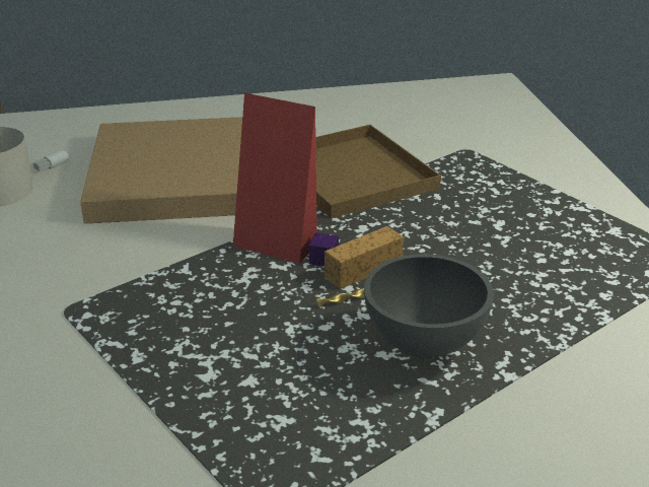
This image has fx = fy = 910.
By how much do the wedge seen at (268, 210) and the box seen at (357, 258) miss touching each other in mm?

35

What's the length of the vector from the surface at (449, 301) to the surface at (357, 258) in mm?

100

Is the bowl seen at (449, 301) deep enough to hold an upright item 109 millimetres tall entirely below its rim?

No

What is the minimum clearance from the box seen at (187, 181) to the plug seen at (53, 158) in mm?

34

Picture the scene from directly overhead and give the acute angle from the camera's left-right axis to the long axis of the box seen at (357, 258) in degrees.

36

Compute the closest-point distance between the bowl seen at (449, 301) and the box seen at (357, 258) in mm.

57

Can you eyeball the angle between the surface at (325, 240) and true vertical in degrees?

89

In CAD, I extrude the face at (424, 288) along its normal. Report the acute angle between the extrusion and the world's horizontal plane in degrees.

29

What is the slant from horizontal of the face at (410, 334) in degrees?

82

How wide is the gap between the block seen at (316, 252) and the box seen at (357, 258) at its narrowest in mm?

9

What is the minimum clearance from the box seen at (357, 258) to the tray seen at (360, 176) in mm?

83

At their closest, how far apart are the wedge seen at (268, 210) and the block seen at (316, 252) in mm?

5

